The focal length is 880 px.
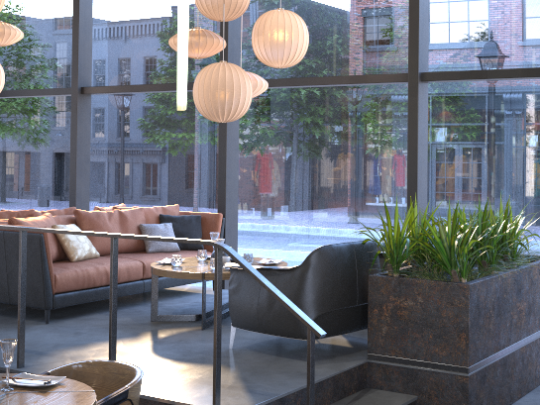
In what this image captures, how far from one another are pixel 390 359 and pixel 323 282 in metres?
0.65

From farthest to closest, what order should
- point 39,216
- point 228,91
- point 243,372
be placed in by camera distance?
1. point 39,216
2. point 228,91
3. point 243,372

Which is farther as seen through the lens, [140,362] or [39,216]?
[39,216]

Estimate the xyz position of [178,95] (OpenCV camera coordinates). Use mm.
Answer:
(-340, -402, 3317)

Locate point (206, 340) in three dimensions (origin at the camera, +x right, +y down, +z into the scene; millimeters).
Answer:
(-438, 964, 6342)

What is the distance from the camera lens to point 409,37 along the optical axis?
292 inches

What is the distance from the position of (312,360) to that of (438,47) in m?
3.99

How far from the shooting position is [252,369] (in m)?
5.46

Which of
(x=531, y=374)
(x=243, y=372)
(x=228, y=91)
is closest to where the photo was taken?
(x=243, y=372)

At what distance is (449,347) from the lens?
5.37 metres

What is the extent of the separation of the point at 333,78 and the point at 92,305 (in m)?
2.90

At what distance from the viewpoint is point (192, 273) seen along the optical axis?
669 centimetres

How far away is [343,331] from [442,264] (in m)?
0.80

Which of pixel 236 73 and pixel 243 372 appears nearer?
pixel 243 372

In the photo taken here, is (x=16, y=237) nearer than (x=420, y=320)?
No

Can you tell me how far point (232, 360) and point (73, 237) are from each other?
8.05 feet

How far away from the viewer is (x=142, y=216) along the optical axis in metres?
8.38

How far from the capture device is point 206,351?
600cm

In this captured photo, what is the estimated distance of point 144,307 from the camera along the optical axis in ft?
25.2

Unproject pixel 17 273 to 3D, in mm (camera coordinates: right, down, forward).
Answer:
(-1938, 541, 7050)

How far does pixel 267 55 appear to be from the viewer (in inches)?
274

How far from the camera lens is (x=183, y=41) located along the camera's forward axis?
130 inches

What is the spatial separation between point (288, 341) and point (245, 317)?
58 centimetres
